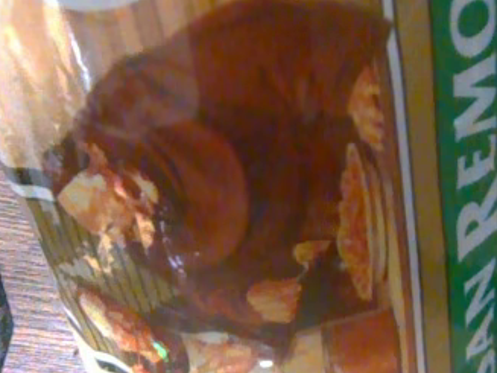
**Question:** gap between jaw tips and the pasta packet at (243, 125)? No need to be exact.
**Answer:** 6 cm

